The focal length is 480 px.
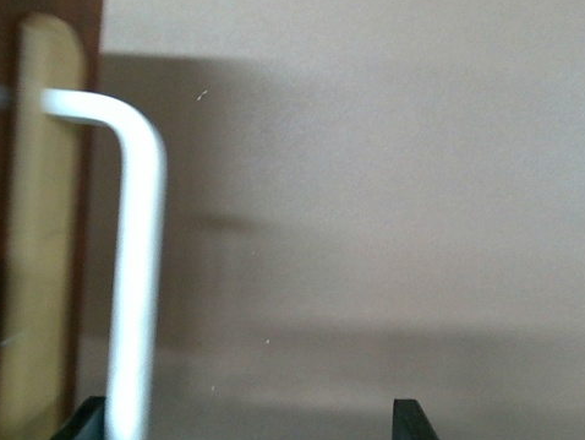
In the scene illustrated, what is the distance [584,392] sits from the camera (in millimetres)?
271

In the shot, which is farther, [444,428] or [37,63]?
[444,428]

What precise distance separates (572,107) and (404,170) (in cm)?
10.1

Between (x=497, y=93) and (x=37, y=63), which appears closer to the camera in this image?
(x=37, y=63)

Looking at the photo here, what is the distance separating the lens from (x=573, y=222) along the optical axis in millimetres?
271

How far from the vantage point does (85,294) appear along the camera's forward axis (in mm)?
282

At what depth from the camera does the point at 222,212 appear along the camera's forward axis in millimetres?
279

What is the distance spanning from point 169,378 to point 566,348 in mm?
232

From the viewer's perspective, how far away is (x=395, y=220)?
0.901ft

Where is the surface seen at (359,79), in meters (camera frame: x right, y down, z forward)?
(0.038, -0.081, 0.276)

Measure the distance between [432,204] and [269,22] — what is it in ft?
0.462

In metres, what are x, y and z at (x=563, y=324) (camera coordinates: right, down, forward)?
(0.155, 0.060, 0.271)

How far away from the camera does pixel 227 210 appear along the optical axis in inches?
10.97

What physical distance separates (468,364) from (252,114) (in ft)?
0.628

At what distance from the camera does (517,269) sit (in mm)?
272

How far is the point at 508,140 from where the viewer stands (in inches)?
10.73

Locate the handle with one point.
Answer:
[136,303]
